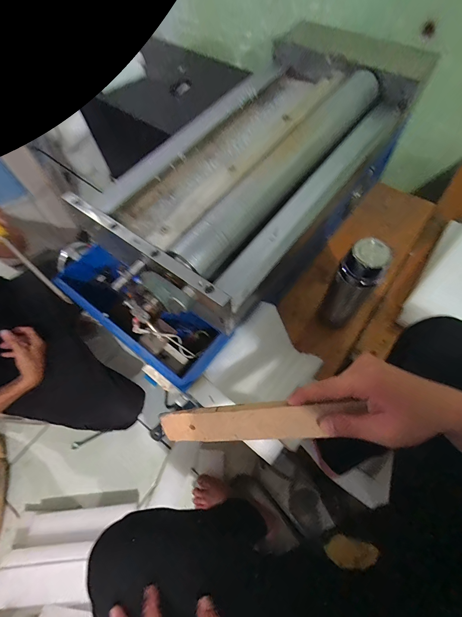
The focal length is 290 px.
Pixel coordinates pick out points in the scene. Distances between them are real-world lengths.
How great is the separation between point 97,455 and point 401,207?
118.9cm

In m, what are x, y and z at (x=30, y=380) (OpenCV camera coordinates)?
(-0.475, 0.171, 0.685)

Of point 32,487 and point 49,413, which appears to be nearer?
point 49,413

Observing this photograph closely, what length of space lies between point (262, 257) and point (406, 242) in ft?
1.780

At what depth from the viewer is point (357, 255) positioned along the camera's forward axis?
47.6cm

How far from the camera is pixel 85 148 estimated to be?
134.2 centimetres

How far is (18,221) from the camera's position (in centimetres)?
102.3

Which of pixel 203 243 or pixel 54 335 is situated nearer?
pixel 203 243

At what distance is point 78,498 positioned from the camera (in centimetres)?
86.1

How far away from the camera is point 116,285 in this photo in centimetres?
44.9

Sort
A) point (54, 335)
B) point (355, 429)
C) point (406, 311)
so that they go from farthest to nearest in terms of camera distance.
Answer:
point (54, 335), point (406, 311), point (355, 429)

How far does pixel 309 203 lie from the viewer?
0.556 m

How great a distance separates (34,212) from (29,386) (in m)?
0.630

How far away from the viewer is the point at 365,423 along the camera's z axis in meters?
0.276

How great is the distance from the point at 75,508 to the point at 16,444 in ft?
0.962

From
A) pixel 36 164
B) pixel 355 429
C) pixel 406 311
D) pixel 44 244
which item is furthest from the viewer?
pixel 44 244

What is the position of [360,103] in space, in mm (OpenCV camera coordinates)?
(253, -401, 565)

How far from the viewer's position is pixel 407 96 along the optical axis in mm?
603

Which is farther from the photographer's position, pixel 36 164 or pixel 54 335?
pixel 36 164

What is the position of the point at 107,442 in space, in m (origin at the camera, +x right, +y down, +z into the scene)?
(-0.399, 0.432, 0.935)

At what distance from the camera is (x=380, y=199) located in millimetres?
823

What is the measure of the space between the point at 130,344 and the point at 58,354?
39.6 cm

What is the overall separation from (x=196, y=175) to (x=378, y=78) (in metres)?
0.437
